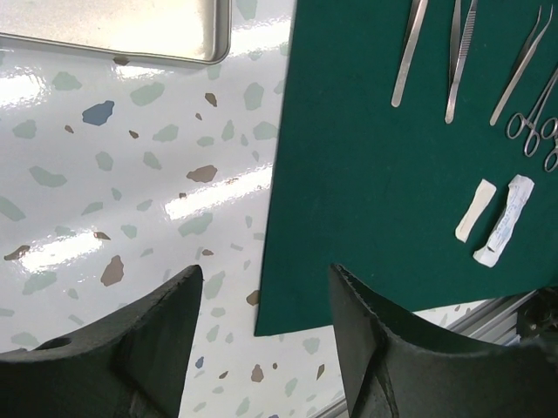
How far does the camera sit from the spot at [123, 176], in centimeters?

~21.3 centimeters

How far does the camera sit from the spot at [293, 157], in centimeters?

~26.0 centimeters

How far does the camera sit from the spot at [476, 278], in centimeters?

~41.6 centimeters

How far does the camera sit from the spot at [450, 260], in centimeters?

~38.2 centimeters

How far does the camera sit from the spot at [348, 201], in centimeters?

~29.5 centimeters

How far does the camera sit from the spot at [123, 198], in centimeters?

~21.7 centimeters

